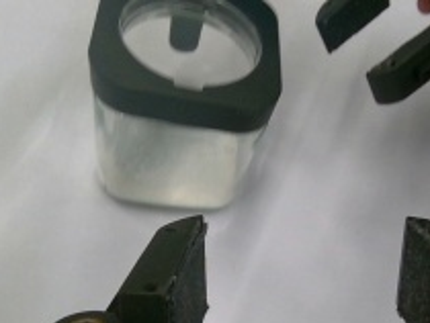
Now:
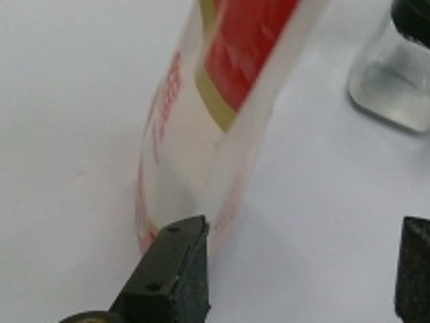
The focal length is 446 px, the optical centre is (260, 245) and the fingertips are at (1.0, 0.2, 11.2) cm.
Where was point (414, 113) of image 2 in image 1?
[204, 184]
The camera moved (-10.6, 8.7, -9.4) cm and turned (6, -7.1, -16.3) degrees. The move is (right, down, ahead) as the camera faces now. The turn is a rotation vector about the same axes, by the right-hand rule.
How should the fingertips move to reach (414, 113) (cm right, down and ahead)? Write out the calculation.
Same point in image 1: (204, 184)
Lens distortion: small
Corrected for the turn = (204, 184) rotated by (-6, 7.1, 16.3) degrees = (272, 225)
Shift in x = 272 - 414 = -142 px
Pixels from centre = 272 - 260 = 12 px
Depth = (focal length × move right - pixels from centre × move ahead) / shift = (446 × (-10.6) - 12 × (-9.4)) / (-142) = (-4727.6 - (-112.8)) / (-142) = -4614.8 / (-142) = 32.5 cm
Right of the camera = (x - centre x) × depth / focal length = (414 - 260) × 32.5 / 446 = 11.2 cm
Down from the camera = (y - centre y) × depth / focal length = (113 - 245) × 32.5 / 446 = -9.6 cm
Offset = (right, down, depth) - fingertips = (11.2, -9.6, 32.5) - (1.0, 0.2, 11.2) = (10.2, -9.8, 21.3) cm
Between the fingers? no
